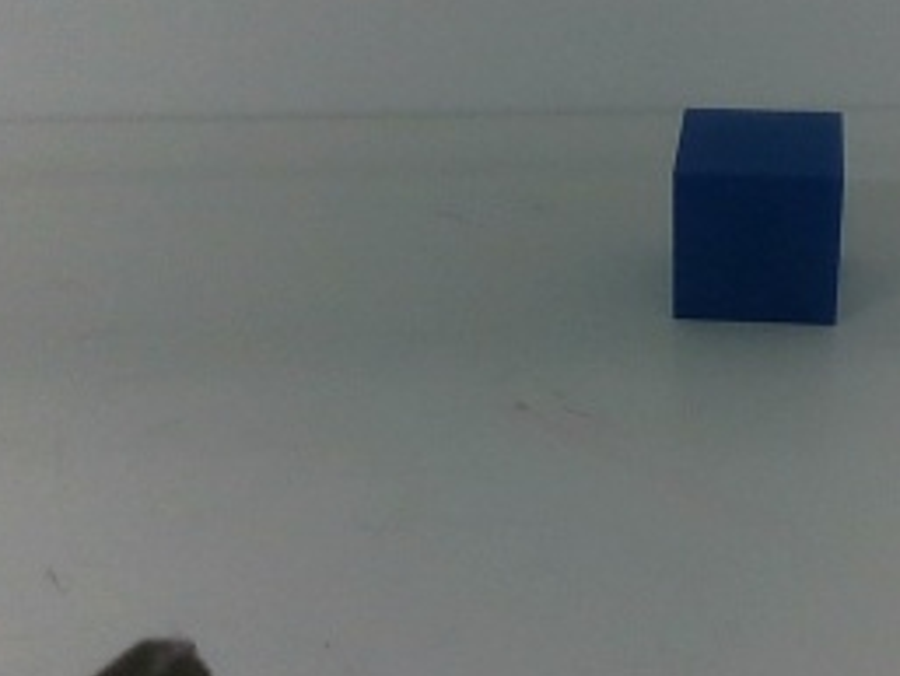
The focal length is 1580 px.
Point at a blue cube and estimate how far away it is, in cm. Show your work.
Location: (758, 155)
Edge pixels: (753, 321), (760, 115)
Size in pixels = √((760 - 753)² + (321 - 115)²) = 206 px
Real size ≈ 6.6 cm
Distance = focal length × real size / size in pixels = 1580 × 6.6 / 206 = 50.6 cm
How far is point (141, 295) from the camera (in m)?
0.517
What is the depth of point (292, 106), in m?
0.655
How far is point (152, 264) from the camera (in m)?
0.535
